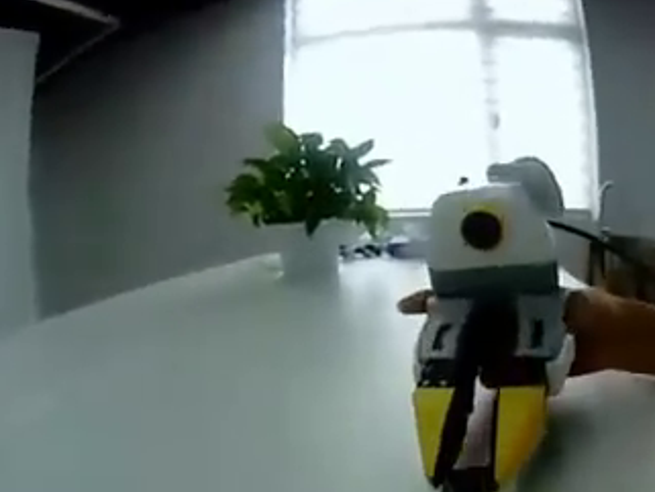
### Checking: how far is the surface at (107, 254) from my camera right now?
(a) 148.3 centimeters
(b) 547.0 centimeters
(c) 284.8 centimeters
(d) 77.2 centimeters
(c)

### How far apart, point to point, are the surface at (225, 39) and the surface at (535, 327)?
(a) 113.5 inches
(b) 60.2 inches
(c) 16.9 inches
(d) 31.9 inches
(a)

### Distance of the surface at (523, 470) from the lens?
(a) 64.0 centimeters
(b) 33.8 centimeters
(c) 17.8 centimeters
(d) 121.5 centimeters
(c)

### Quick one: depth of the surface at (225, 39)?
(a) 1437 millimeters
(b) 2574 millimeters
(b)

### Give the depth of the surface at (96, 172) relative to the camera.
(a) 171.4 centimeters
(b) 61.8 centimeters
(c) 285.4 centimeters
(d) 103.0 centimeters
(c)

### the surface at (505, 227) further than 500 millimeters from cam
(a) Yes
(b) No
(b)

